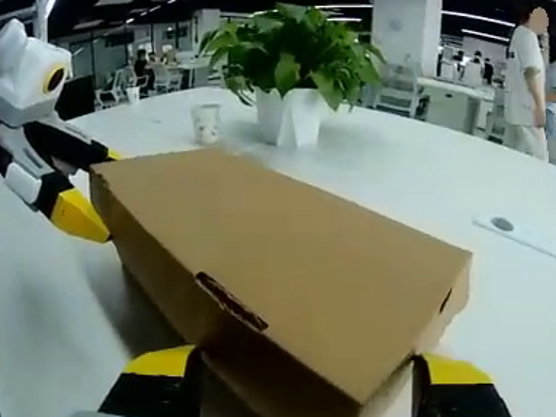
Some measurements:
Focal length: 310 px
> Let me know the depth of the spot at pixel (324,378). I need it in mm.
around 81 mm
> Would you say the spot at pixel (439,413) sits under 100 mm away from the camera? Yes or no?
yes
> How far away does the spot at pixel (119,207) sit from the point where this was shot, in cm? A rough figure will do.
around 17 cm
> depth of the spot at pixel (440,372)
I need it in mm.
around 81 mm
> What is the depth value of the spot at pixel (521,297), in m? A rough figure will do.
around 0.24 m
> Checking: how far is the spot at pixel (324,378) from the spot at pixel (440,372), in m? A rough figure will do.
around 0.04 m
